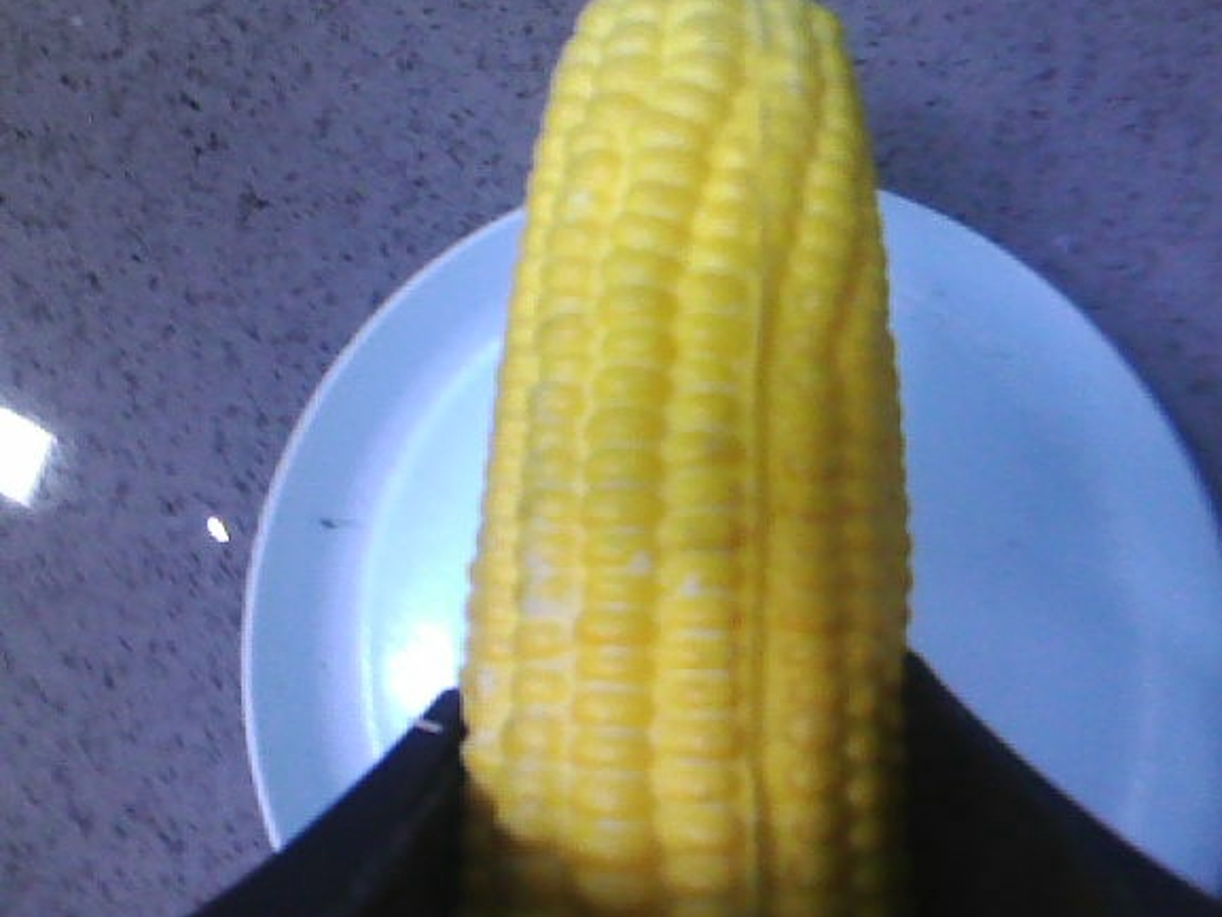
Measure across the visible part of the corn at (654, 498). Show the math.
True size: about 4.1 cm
Endpoints: (486, 497), (903, 500)
Size in pixels = sqrt((903 - 486)^2 + (500 - 497)^2) = 417 px
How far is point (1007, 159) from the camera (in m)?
0.219
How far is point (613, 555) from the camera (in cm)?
8.9
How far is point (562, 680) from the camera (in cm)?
8.7
